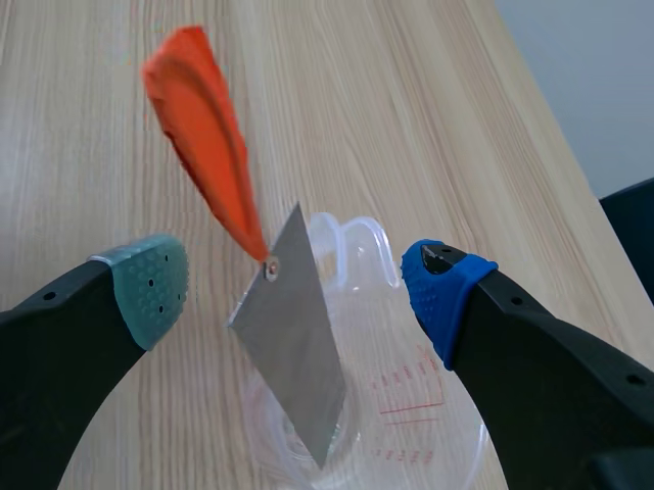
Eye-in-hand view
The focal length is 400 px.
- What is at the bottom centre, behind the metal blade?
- It is a clear plastic container with red markings.
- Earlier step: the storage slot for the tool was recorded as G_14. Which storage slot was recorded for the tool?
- The recorded storage slot was G_14.
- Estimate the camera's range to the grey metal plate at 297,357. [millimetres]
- 145 millimetres
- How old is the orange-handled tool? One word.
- Unknown
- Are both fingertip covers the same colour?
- No, one is teal and the other is a brighter blue.
